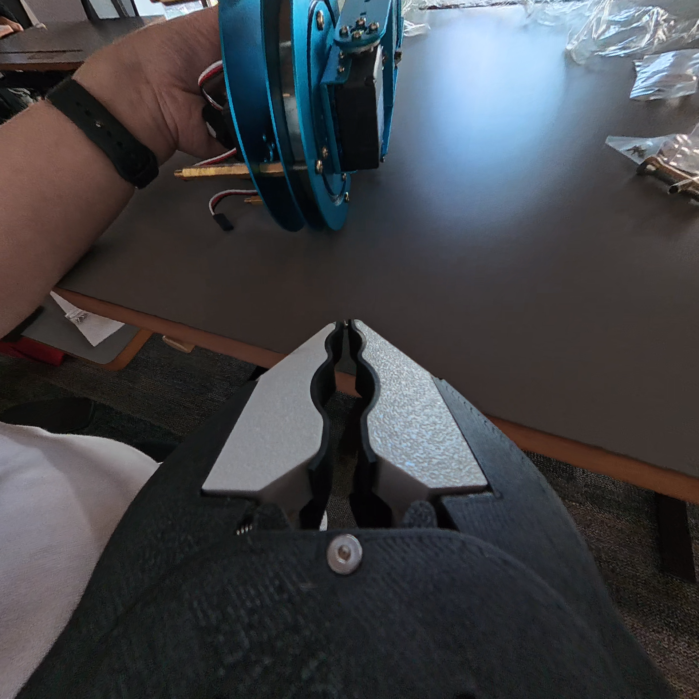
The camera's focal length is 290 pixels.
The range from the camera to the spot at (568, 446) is 5 in.
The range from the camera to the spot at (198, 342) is 7 in.
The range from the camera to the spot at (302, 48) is 4 in.
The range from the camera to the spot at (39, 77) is 70 in.
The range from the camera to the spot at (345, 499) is 39 in.
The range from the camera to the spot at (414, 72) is 13 in.
